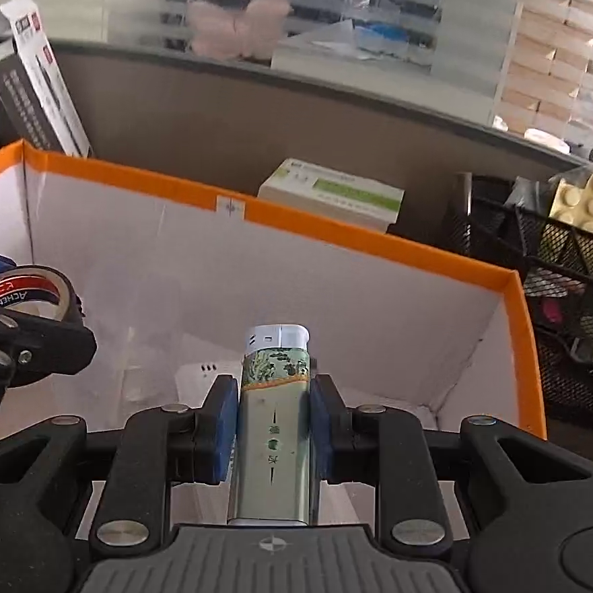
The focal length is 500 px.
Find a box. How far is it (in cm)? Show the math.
Position in the image: (338, 195)
Edge pixels: (269, 176), (398, 211)
Apparent size = sqrt((398 - 269)^2 + (211 - 176)^2) = 134 px
True size: about 9.2 cm
Distance = focal length * true size / apparent size = 500 * 9.2 / 134 = 34.3 cm
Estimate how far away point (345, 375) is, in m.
0.28
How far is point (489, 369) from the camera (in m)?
0.21
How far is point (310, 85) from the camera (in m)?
0.34
